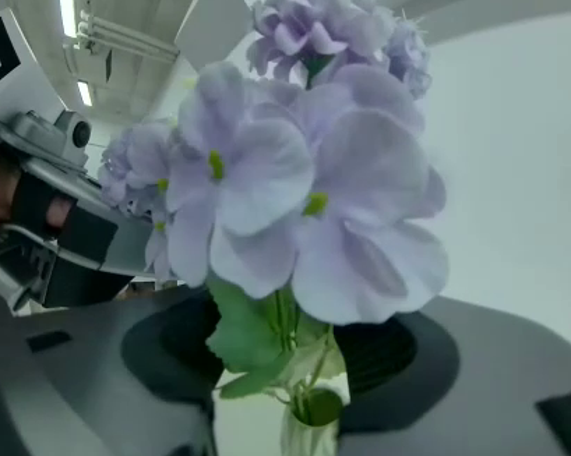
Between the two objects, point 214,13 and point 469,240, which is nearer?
point 469,240

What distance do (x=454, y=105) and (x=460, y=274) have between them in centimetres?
27.5

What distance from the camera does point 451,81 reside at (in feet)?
0.805

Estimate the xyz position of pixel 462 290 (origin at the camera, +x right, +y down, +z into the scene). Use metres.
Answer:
(0.267, 0.111, 0.272)

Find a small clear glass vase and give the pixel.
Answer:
(309, 435)

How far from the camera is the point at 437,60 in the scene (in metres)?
0.252

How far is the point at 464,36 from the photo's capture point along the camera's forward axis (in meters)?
0.202

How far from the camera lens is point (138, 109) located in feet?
10.661

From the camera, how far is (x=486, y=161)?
0.232m

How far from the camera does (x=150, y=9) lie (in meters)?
1.315

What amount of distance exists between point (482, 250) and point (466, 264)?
1.23 inches

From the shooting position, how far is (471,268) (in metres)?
0.263

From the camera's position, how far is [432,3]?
0.217 metres

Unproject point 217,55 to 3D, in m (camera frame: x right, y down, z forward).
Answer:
(-0.233, -0.549, 0.519)

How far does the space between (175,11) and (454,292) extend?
312.4 cm

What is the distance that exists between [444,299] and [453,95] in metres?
0.336
